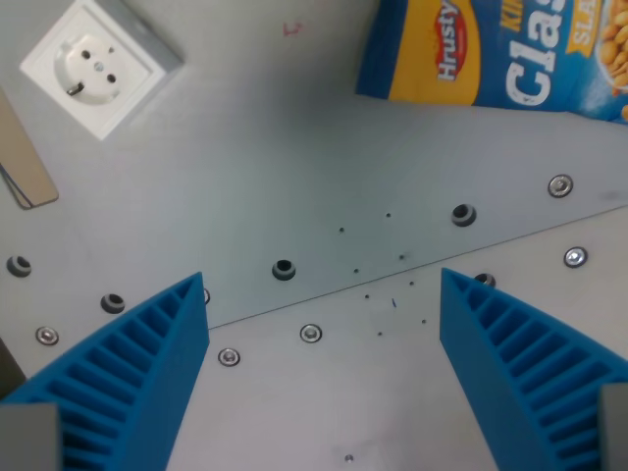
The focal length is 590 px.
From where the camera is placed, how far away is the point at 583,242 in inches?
17.71

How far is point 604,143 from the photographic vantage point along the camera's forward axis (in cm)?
41.8

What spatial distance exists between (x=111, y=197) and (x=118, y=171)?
0.069 ft

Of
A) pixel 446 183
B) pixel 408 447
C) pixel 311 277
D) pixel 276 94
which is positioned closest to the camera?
pixel 276 94

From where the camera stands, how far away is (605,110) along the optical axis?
1.286ft

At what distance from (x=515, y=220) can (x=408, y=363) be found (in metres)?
0.145

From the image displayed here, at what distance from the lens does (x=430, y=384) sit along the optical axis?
1.639ft

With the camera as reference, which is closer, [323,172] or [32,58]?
[32,58]

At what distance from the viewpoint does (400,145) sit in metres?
0.416

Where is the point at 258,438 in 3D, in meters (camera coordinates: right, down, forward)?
(-0.049, 0.165, 0.520)

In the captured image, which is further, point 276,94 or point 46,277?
point 46,277

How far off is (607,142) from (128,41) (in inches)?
12.69

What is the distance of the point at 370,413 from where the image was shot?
511mm

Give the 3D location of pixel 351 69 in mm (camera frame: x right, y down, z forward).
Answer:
(24, -119, 394)

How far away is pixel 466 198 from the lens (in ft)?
1.421

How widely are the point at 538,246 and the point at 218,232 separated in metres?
0.240

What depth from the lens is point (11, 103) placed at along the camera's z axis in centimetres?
39.9

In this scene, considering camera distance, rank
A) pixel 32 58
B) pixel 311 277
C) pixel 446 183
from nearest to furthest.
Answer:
1. pixel 32 58
2. pixel 446 183
3. pixel 311 277

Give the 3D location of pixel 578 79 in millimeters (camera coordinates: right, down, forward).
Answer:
(164, -105, 374)

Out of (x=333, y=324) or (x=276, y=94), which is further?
(x=333, y=324)

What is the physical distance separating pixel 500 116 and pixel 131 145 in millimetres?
254

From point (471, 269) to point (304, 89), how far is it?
0.185 meters

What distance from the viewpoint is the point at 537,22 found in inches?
14.08
